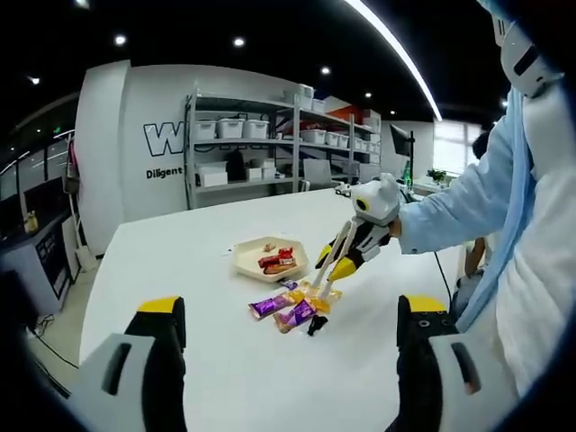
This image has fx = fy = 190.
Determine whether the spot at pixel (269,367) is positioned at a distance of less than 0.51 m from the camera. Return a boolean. True
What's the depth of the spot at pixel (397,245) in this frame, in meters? 0.621 m from the camera.
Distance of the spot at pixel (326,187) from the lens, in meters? It's roughly 3.047 m from the lens.
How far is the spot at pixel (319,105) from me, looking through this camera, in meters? That's 2.908 m.
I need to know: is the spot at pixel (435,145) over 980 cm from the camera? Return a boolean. False
